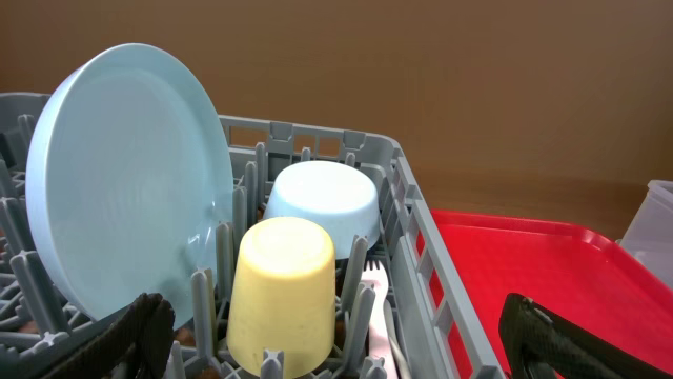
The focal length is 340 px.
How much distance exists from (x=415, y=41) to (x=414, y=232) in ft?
1.190

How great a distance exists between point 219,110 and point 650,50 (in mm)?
727

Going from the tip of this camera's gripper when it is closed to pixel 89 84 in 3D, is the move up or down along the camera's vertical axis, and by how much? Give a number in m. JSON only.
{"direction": "up", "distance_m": 0.090}

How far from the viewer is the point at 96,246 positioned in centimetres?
19.2

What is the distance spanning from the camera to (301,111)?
1.930ft

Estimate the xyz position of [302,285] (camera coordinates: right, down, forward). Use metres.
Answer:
(-0.020, 0.054, 0.193)

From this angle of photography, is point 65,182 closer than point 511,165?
Yes

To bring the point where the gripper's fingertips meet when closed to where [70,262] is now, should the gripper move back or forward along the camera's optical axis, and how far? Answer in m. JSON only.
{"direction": "forward", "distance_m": 0.070}

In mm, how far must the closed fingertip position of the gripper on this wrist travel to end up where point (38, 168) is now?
143

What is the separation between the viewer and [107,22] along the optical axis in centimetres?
51.3

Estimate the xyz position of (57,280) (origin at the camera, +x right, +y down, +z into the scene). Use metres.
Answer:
(-0.129, 0.041, 0.156)

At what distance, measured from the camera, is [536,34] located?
1.772 ft

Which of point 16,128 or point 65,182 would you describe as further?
point 16,128

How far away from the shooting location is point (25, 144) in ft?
1.355

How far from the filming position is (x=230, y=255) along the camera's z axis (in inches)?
10.48

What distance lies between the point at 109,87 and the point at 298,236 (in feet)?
0.462

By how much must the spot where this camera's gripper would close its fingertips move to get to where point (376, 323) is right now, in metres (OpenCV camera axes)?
(0.030, 0.066, 0.160)

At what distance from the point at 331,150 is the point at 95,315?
328 mm

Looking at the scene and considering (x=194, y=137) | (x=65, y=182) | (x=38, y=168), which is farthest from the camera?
(x=194, y=137)

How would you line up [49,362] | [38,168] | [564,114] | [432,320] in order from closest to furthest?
[49,362] < [38,168] < [432,320] < [564,114]

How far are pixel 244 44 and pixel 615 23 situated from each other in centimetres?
59.0

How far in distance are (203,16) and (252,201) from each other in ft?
1.059

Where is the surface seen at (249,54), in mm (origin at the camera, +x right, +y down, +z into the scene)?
(-140, -217, 542)

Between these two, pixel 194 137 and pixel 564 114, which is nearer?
pixel 194 137

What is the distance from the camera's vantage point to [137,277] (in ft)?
0.731

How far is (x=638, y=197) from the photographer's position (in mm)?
624

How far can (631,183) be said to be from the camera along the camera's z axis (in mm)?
675
